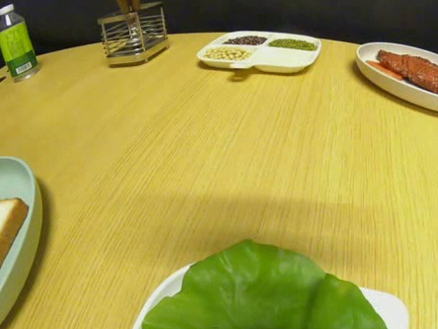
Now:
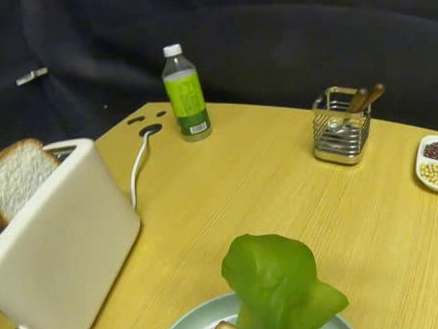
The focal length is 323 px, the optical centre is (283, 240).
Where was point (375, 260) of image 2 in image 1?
[112, 130]
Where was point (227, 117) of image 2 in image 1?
[57, 57]
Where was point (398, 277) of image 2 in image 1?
[127, 140]
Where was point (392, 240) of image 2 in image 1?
[139, 112]
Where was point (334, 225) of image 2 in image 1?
[90, 112]
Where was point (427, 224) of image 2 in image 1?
[189, 95]
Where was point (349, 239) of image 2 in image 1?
[97, 119]
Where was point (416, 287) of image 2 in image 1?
[145, 146]
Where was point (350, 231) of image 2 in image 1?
[102, 113]
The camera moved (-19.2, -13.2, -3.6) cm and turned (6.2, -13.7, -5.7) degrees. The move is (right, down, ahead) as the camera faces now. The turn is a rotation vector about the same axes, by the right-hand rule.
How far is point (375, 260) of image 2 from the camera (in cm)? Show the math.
In image 1: (112, 130)
Lens distortion: too large to triangulate
Depth by eye: about 35.5 cm
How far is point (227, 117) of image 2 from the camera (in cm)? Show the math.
In image 1: (57, 57)
Lens distortion: too large to triangulate
Depth by eye: about 64.8 cm
